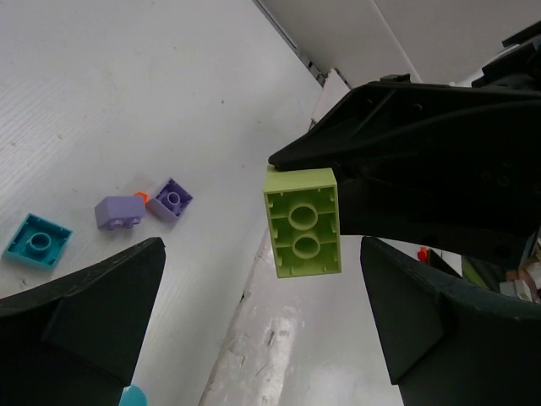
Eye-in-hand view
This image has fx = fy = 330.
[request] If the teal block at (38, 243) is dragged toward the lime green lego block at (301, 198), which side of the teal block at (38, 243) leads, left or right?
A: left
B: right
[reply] B
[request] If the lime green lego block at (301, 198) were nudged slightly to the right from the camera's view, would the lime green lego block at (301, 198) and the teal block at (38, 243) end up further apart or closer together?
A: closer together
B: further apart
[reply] B
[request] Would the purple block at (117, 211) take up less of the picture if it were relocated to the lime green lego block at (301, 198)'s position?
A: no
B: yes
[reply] A
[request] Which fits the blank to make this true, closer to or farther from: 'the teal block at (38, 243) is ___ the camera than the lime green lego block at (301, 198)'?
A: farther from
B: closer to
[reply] A
